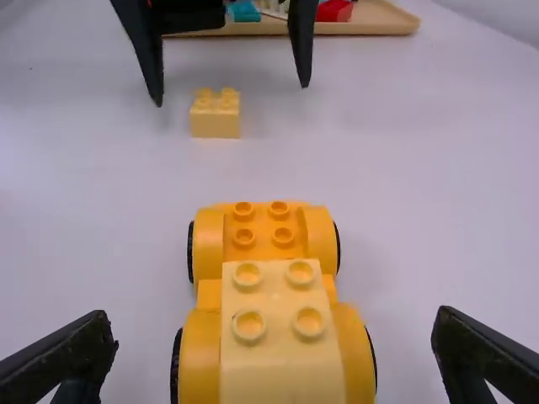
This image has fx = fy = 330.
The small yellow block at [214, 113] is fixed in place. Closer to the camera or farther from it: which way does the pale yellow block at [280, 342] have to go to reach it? farther
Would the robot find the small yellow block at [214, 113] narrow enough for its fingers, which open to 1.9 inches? yes
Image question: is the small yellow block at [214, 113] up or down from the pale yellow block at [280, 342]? up
